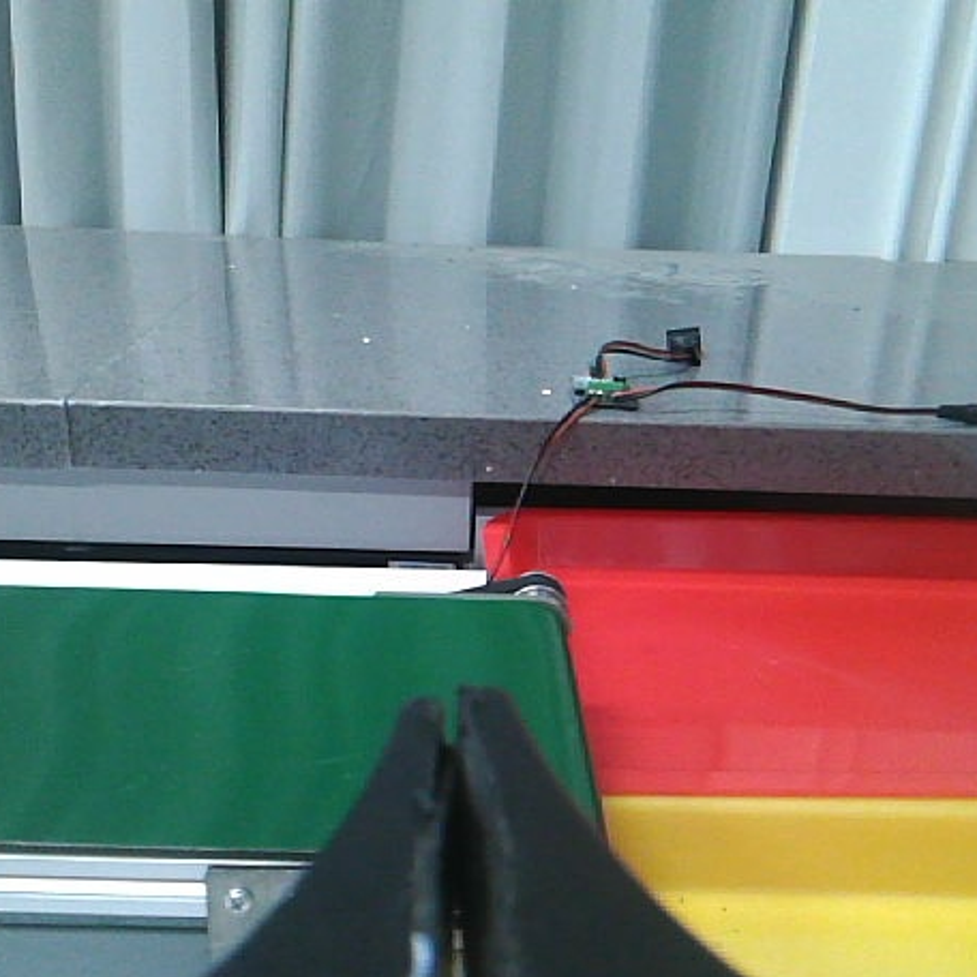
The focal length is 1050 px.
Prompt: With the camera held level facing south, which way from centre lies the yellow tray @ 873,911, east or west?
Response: west

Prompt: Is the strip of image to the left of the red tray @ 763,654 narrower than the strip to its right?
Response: no

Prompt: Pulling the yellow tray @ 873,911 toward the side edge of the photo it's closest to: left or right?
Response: right

